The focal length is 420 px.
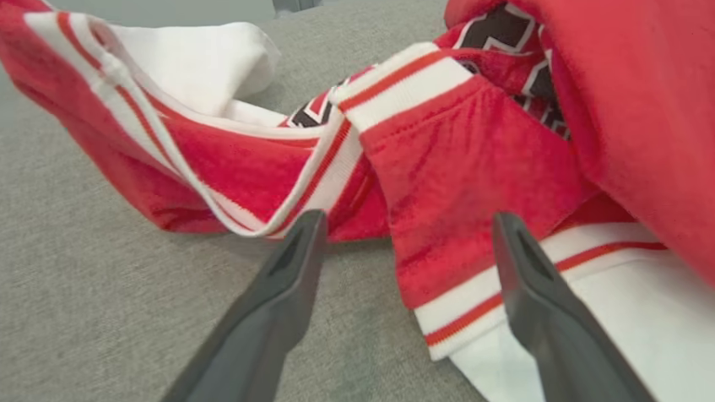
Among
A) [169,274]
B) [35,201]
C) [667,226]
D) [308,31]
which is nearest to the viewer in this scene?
[667,226]

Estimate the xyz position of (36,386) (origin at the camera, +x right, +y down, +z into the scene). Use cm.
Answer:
(-11.1, 6.4, 14.6)

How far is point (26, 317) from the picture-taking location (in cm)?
16.4

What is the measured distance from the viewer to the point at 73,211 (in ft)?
0.653

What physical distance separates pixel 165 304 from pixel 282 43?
199 mm

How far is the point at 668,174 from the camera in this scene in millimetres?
115

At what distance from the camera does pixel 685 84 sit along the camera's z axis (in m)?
0.128

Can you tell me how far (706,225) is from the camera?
0.114 m

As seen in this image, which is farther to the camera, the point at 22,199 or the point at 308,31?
the point at 308,31

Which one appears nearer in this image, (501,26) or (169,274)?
(501,26)

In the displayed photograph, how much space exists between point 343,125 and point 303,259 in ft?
0.190

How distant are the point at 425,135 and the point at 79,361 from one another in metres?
0.144

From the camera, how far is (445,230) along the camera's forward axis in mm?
133

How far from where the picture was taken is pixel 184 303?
0.160 m

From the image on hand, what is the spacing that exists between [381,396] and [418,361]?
0.053 feet

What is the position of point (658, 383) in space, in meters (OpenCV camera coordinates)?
(0.097, 0.059, 0.123)

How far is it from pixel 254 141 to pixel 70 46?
5.6cm

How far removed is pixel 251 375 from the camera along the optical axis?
0.068m

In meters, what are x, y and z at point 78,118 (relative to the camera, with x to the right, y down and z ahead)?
(-0.087, -0.026, 0.133)

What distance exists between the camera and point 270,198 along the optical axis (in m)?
0.153

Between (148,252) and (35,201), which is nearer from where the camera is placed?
(148,252)

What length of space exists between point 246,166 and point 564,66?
111 mm

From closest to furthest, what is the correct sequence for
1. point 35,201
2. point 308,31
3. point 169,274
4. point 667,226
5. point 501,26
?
point 667,226 < point 501,26 < point 169,274 < point 35,201 < point 308,31
